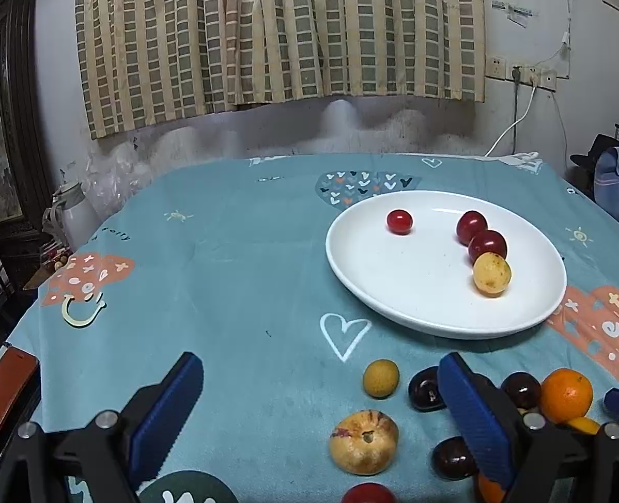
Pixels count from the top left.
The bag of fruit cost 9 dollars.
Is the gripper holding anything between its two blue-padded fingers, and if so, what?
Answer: Nothing, it's open and empty.
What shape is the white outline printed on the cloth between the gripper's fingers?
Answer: It is a heart shape.
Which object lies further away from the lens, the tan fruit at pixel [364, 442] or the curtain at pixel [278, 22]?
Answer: The curtain
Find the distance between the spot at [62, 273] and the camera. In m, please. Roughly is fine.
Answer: 0.34 meters
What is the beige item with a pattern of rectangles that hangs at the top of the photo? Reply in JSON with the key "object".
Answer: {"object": "curtain"}
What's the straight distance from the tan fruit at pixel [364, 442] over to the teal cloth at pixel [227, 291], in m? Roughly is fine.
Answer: 0.20 meters
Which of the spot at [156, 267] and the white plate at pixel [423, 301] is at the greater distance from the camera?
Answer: The spot at [156, 267]
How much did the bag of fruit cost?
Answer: 9 dollars
